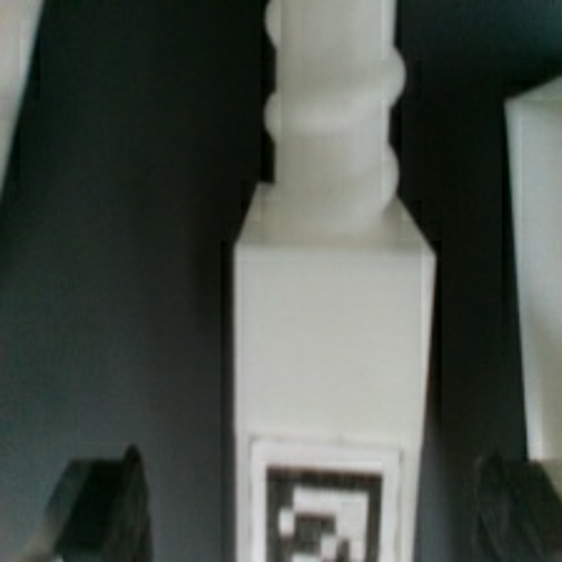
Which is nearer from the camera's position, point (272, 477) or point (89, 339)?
point (272, 477)

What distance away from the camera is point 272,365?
64 mm

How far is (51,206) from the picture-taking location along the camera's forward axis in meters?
0.09

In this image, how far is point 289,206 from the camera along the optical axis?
0.07 meters

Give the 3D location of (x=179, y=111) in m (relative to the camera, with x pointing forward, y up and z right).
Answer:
(0.087, 0.020, -0.023)

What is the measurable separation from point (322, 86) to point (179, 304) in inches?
1.92

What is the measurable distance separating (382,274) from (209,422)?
0.181 feet

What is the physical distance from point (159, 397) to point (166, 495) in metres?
0.02

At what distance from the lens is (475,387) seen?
9.4cm

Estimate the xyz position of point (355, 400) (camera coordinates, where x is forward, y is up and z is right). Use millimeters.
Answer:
(64, -11, 11)

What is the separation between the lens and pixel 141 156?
88mm

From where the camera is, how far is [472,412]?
0.313 ft

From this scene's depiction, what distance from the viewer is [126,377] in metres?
0.10

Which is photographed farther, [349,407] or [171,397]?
[171,397]

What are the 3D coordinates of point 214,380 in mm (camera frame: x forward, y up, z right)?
(97, -14, -17)

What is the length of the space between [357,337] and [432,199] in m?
0.04

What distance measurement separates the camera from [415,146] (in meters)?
0.09

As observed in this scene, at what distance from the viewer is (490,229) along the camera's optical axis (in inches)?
3.48

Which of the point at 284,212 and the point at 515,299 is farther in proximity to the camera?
the point at 515,299

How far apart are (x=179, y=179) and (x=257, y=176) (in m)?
0.02
